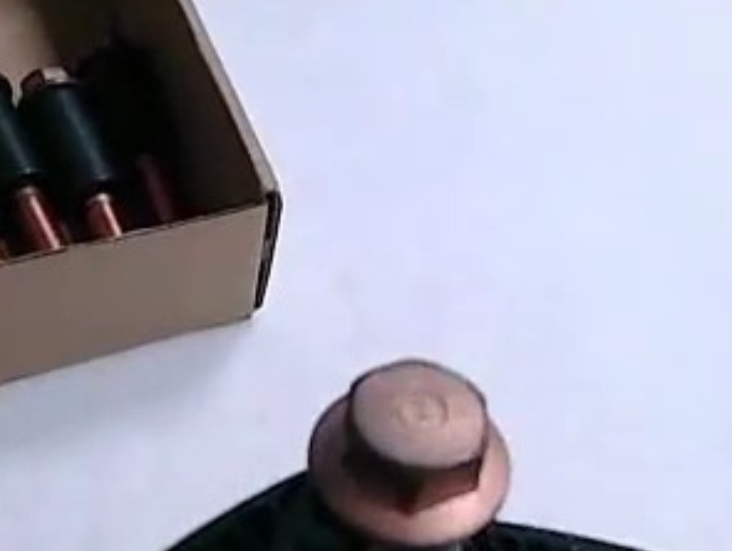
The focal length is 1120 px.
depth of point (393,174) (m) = 0.360
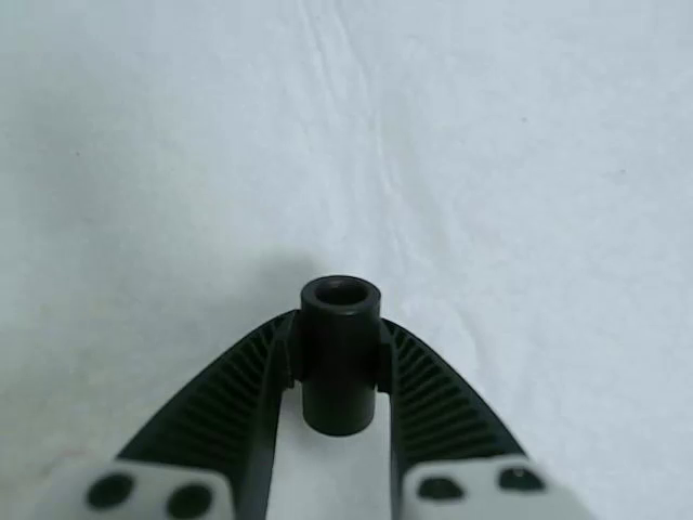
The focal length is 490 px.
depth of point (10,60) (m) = 0.150
